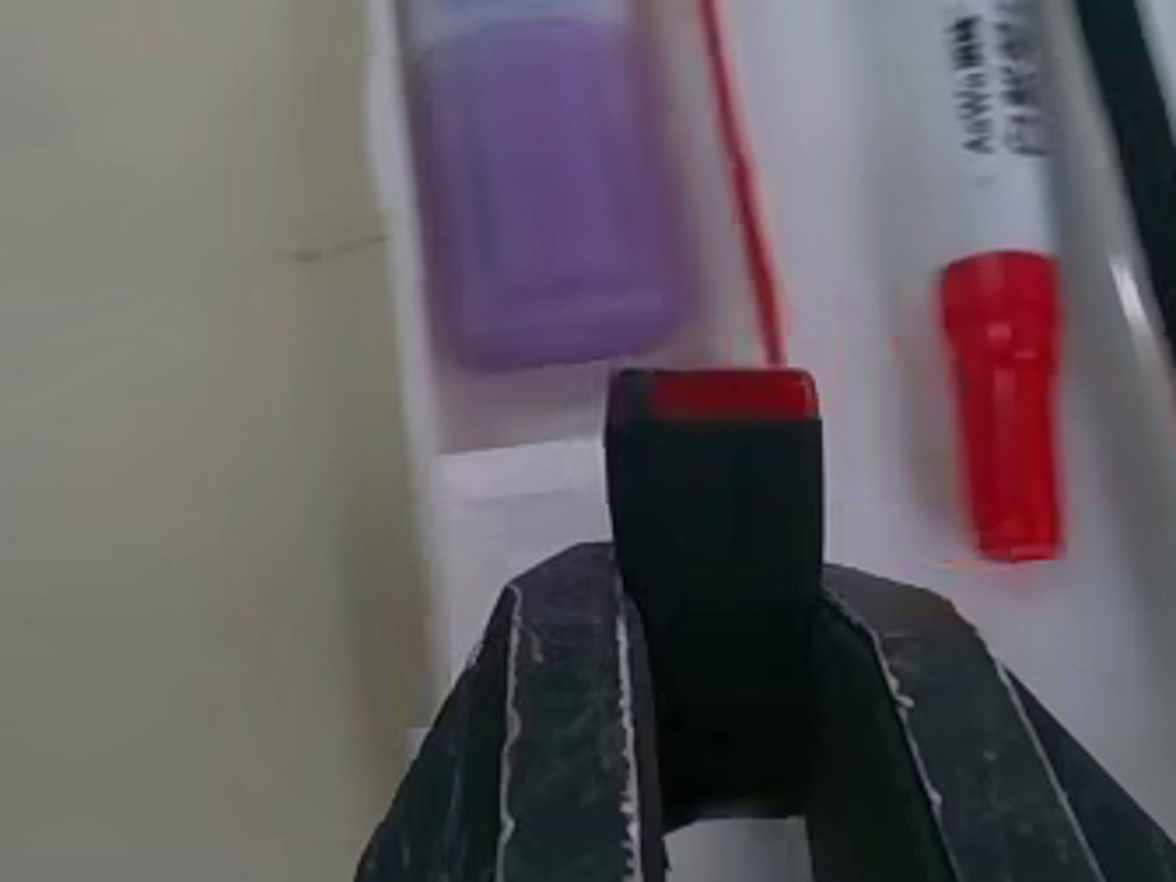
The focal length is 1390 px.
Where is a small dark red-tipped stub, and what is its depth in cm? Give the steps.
Location: (715, 523)
Edge pixels: (710, 368), (728, 809)
Size in pixels = √((728 − 710)² + (809 − 368)²) = 441 px
Real size ≈ 2.8 cm
Distance = focal length × real size ÷ size in pixels = 1390 × 2.8 ÷ 441 = 8.8 cm
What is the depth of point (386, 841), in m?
0.07
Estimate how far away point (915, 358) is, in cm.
15.0
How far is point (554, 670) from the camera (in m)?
0.08
